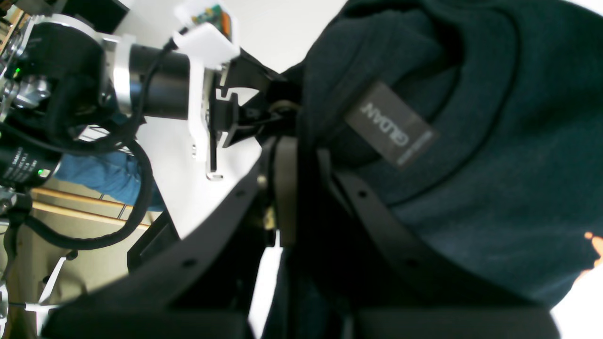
camera range to the spot at <1, 173>:
18.4 cm
spatial distance the spot at <108, 43> to the spot at <353, 189>:
22.5 cm
the spot at <108, 43> z-depth:
19.7 cm
the spot at <15, 215> depth value:
20.5 cm
estimated 3D distance, the spot at <122, 109> to the spot at <15, 215>:
12.3 cm
